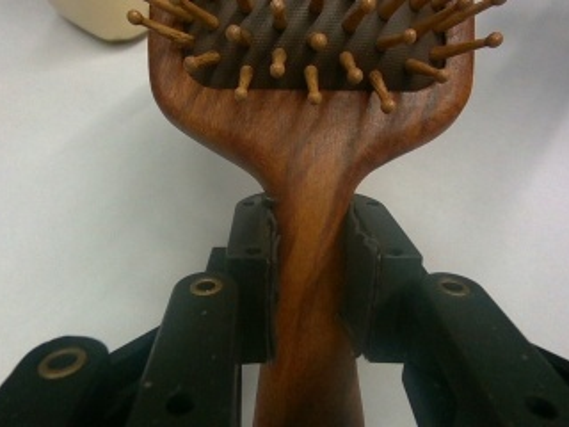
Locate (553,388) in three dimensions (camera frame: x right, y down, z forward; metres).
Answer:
(0.033, 0.022, 0.048)

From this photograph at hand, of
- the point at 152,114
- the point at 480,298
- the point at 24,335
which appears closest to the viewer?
the point at 480,298

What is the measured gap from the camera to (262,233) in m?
0.080

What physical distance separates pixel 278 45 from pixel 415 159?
0.453 feet

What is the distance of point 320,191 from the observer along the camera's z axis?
0.284ft

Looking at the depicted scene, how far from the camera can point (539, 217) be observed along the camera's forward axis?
18.5 cm

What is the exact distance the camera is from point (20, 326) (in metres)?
0.155

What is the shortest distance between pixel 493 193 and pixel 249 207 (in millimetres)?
148

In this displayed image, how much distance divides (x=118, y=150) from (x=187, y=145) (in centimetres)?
3.7

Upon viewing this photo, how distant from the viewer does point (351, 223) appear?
0.288 ft

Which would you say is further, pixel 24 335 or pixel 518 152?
pixel 518 152

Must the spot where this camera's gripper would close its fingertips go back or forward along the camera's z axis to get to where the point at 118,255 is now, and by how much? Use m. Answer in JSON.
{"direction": "forward", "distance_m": 0.058}

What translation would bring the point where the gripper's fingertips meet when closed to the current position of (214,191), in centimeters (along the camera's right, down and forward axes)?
(-4.0, -1.9, 7.7)

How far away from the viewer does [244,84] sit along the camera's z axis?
0.262 feet

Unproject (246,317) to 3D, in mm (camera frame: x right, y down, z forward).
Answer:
(-7, 20, 73)

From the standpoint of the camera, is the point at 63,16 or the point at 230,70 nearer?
the point at 230,70

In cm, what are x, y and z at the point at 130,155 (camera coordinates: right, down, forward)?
(-8.2, -3.1, 20.2)

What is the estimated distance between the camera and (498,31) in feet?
0.850

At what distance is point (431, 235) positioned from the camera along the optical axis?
0.587 feet

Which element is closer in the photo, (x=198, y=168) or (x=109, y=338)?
(x=109, y=338)

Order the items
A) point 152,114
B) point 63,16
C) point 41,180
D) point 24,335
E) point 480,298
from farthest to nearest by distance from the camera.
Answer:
point 63,16 → point 152,114 → point 41,180 → point 24,335 → point 480,298

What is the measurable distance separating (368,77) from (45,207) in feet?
0.560

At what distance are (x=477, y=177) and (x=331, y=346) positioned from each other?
0.494 ft

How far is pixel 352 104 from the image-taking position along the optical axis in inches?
3.42

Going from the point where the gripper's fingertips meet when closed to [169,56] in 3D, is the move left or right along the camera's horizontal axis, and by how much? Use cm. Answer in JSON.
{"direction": "left", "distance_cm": 3.1}

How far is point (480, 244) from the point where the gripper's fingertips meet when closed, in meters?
0.105
